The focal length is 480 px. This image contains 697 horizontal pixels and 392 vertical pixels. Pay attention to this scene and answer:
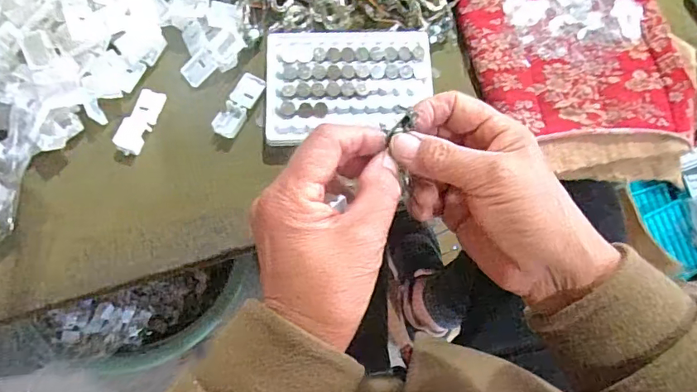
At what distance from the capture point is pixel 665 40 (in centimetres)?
39.1

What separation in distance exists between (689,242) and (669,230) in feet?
0.114

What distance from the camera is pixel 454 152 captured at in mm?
257

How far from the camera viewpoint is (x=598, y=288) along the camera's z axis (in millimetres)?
243

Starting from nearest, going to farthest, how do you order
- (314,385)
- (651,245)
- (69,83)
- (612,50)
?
(314,385) < (69,83) < (612,50) < (651,245)

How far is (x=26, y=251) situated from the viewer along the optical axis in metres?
0.345

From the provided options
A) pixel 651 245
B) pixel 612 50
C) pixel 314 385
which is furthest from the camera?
pixel 651 245

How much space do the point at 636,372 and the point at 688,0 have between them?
1.185 feet

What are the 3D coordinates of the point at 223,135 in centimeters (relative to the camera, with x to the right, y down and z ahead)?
(-9.7, -4.7, 37.7)

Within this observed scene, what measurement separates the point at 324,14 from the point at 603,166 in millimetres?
256

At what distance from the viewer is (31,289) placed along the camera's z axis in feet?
1.126

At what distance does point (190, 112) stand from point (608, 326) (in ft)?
1.050

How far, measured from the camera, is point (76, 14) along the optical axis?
35.1cm

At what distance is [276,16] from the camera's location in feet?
1.305

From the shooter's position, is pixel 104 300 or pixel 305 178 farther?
pixel 104 300

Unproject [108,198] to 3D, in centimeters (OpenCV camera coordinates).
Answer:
(-17.8, 0.2, 35.9)

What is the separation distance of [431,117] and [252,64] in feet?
0.616

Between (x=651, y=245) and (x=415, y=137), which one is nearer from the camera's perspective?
(x=415, y=137)

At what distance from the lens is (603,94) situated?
15.18 inches

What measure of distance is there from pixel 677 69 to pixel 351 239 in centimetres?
32.2

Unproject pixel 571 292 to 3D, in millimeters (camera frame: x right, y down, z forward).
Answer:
(116, 50, 251)

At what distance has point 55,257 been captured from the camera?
34.7cm

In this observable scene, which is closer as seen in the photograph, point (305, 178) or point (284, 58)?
point (305, 178)
